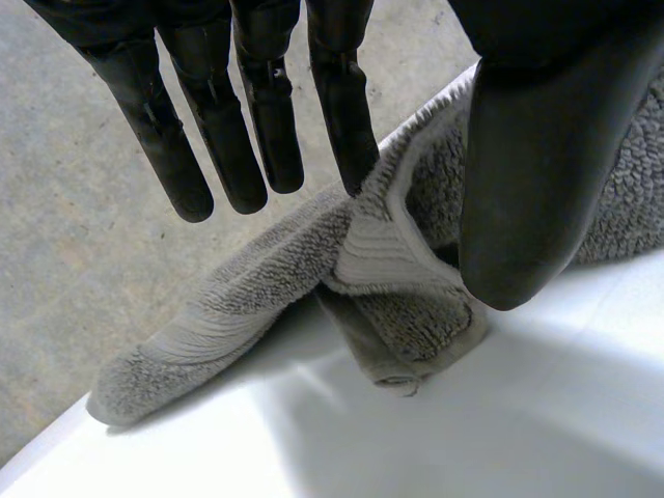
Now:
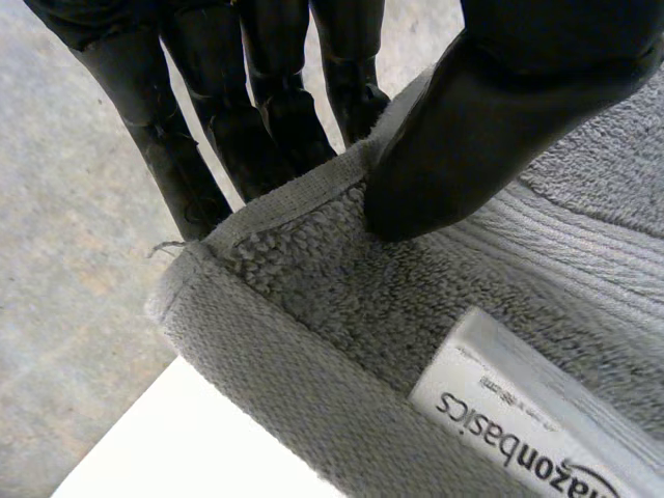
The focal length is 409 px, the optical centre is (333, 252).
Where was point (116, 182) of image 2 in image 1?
[103, 157]
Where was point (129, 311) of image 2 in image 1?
[104, 288]
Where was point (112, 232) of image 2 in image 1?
[95, 207]
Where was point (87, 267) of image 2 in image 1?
[66, 238]
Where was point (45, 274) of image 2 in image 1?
[22, 242]
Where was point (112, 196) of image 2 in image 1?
[97, 171]
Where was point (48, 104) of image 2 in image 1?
[41, 73]
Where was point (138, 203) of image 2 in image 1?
[124, 180]
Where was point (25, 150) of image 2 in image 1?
[14, 117]
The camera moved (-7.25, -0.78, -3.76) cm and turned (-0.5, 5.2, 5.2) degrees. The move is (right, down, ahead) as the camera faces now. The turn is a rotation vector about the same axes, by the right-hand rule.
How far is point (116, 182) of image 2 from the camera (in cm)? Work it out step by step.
In image 1: (103, 157)
Lens distortion: small
Corrected for the turn = (103, 157) rotated by (0.5, -5.2, -5.2) degrees = (42, 172)
Shift in x = 42 - 116 = -74 px
Pixels from centre = 42 - 333 = -291 px
Depth = (focal length × move right - pixels from centre × move ahead) / shift = (409 × (-7.25) - (-291) × (-3.76)) / (-74) = (-2965.25 - 1094.16) / (-74) = -4059.41 / (-74) = 54.9 cm
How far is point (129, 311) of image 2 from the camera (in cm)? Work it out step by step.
In image 1: (104, 288)
Lens distortion: small
Corrected for the turn = (104, 288) rotated by (0.5, -5.2, -5.2) degrees = (57, 310)
Shift in x = 57 - 129 = -72 px
Pixels from centre = 57 - 333 = -276 px
Depth = (focal length × move right - pixels from centre × move ahead) / shift = (409 × (-7.25) - (-276) × (-3.76)) / (-72) = (-2965.25 - 1037.76) / (-72) = -4003.01 / (-72) = 55.6 cm
